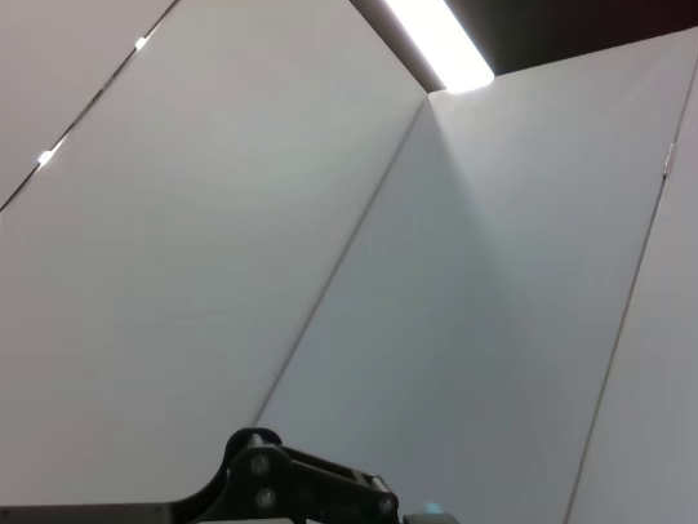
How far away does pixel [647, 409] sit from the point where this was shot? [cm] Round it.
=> 64 centimetres
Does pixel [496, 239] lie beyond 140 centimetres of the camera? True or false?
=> false
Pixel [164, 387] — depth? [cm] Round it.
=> 85 centimetres
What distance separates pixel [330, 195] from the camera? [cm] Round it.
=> 103 centimetres
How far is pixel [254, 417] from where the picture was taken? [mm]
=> 920 millimetres
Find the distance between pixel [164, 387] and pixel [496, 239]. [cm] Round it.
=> 40 centimetres
